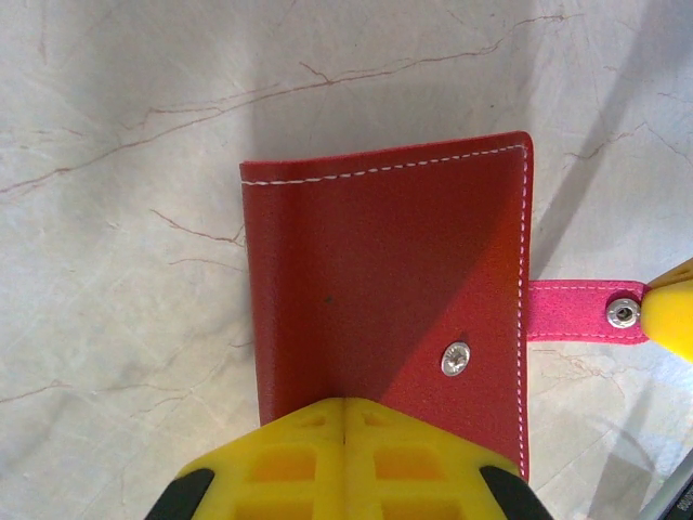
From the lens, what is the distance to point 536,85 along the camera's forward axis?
0.14 m

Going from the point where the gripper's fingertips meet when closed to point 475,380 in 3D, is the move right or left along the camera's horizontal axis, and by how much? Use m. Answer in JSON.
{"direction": "right", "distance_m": 0.034}

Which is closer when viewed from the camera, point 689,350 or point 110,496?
point 110,496

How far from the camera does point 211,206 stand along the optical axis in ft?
0.27

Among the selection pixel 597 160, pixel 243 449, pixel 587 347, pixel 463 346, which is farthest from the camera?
pixel 587 347

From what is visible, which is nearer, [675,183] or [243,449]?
[243,449]

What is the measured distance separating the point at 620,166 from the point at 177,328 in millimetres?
189

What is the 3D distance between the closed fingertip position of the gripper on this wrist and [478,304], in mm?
42

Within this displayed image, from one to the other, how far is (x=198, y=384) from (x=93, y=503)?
27 millimetres

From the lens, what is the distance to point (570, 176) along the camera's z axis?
157 mm

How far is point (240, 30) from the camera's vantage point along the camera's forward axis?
0.08 metres

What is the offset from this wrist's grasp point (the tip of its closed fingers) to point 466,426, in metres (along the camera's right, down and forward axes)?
(0.032, 0.008, 0.018)

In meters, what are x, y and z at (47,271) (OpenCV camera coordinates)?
(-0.047, 0.002, 0.067)

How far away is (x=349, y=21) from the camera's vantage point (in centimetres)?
9.2

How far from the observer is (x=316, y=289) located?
0.266 ft

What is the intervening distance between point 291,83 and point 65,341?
0.208 ft

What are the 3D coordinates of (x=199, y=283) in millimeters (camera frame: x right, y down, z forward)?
(-27, 4, 82)

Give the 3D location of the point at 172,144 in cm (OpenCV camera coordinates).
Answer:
(-3.0, -2.1, 7.5)

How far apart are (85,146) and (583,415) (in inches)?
8.86

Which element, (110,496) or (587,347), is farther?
(587,347)

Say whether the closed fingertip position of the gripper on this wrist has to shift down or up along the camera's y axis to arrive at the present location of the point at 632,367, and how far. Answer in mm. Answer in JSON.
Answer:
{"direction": "down", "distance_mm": 23}

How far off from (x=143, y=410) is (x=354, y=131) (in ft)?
0.24

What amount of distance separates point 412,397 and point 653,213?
187 millimetres

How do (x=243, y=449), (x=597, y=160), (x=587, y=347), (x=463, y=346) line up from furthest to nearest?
(x=587, y=347) → (x=597, y=160) → (x=463, y=346) → (x=243, y=449)

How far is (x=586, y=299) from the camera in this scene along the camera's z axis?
0.13 m

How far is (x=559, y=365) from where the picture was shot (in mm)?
177

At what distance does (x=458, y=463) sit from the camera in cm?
6.4
